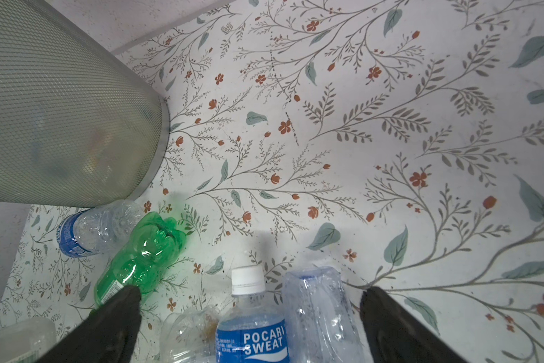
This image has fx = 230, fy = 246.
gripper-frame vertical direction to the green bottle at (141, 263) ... down
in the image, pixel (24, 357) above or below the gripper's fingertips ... below
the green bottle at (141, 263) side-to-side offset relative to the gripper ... 13.4cm to the left
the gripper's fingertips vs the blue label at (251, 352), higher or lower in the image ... higher
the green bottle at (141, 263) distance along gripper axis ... 13.7cm
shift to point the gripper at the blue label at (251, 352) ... 0.1cm to the left and 10.8cm down
